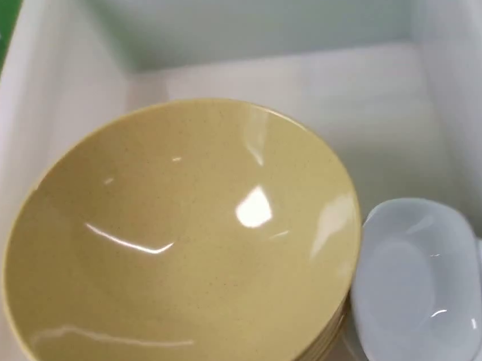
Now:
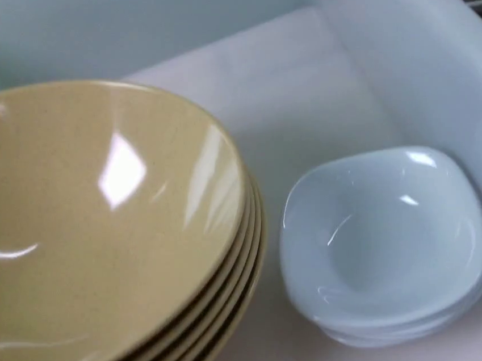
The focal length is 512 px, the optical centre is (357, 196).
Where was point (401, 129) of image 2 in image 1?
[450, 199]
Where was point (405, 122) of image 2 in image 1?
[456, 198]
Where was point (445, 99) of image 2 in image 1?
out of view
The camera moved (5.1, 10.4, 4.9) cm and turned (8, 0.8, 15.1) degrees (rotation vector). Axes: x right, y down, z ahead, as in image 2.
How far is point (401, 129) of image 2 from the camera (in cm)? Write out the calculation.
Same point in image 1: (450, 199)
Lens distortion: small
Corrected for the turn = (450, 199) rotated by (-8, -0.8, -15.1) degrees = (450, 246)
Parallax in y = 246 − 129 = 117 px
Pixels from centre = 246 − 196 = 50 px
Depth = (focal length × move down − pixels from centre × move ahead) ÷ parallax = (512 × 10.4 − 50 × 4.9) ÷ 117 = (5324.8 − 245) ÷ 117 = 5079.8 ÷ 117 = 43.4 cm
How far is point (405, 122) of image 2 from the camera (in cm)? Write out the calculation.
Same point in image 1: (456, 198)
Lens distortion: small
Corrected for the turn = (456, 198) rotated by (-8, -0.8, -15.1) degrees = (456, 244)
Parallax in y = 244 − 122 = 122 px
Pixels from centre = 244 − 196 = 48 px
Depth = (focal length × move down − pixels from centre × move ahead) ÷ parallax = (512 × 10.4 − 48 × 4.9) ÷ 122 = (5324.8 − 235.2) ÷ 122 = 5089.6 ÷ 122 = 41.7 cm
